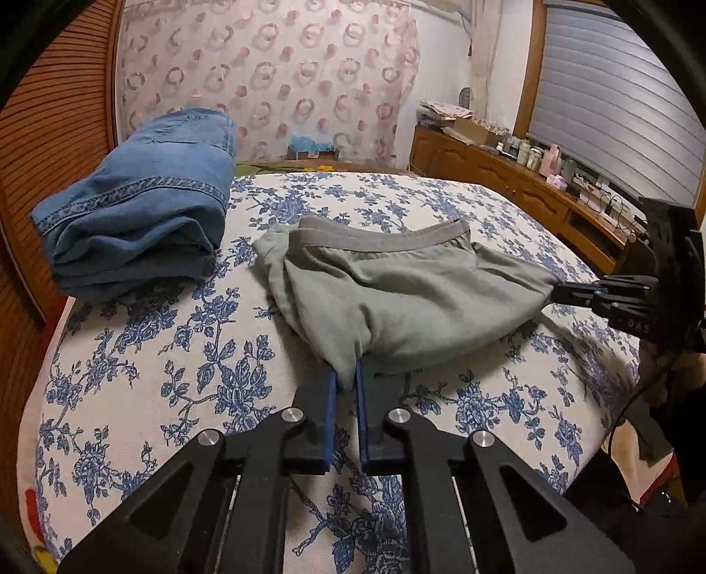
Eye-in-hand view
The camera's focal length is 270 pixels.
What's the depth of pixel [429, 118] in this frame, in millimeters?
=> 1759 millimeters
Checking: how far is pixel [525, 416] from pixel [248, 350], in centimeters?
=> 17.8 centimeters
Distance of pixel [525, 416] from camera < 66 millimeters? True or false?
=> false
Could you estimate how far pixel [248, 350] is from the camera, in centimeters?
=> 15.1 centimeters
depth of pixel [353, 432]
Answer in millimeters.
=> 124 millimeters
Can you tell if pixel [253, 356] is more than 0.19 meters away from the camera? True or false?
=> false
